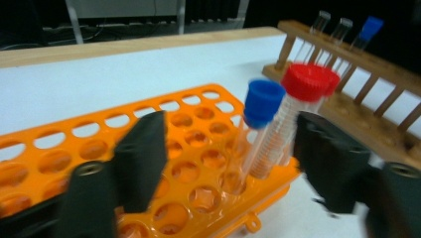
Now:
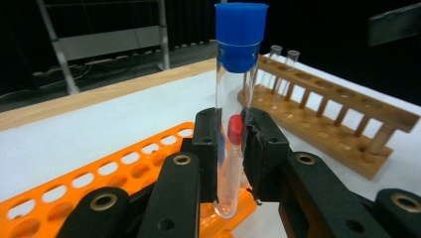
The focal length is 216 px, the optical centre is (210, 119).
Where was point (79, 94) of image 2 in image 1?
[88, 45]
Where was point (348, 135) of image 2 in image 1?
[390, 128]
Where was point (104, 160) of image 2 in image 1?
[113, 110]
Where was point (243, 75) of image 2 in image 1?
moved
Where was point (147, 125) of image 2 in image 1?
[162, 85]
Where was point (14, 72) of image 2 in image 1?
[22, 23]
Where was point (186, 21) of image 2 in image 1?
out of view
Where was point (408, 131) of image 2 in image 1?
out of view
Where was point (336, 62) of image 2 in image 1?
hidden
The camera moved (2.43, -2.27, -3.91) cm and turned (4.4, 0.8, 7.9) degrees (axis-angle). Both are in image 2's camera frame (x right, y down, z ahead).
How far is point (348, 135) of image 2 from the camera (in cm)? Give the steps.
In image 1: (390, 128)
Lens distortion: small
Without the rotation = (390, 128) rotated by (-4.4, -0.8, -7.9) degrees = (386, 120)
Disparity in x = 386 − 348 = 38 px
Pixels from centre = 386 − 210 = 176 px
Depth = (focal length × move right − pixels from centre × move ahead) ÷ disparity = (216 × 2.43 − 176 × (-3.91)) ÷ 38 = (524.88 − (-688.16)) ÷ 38 = 1213.04 ÷ 38 = 31.9 cm
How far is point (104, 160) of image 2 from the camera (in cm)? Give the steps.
In image 1: (113, 110)
Lens distortion: small
Without the rotation = (113, 110) rotated by (-4.4, -0.8, -7.9) degrees = (110, 140)
Disparity in y = 140 − 160 = -20 px
Pixels from centre = 140 − 119 = 21 px
Depth = (focal length × move down − pixels from centre × move ahead) ÷ disparity = (216 × (-2.27) − 21 × (-3.91)) ÷ (-20) = (-490.32 − (-82.11)) ÷ (-20) = -408.21 ÷ (-20) = 20.4 cm
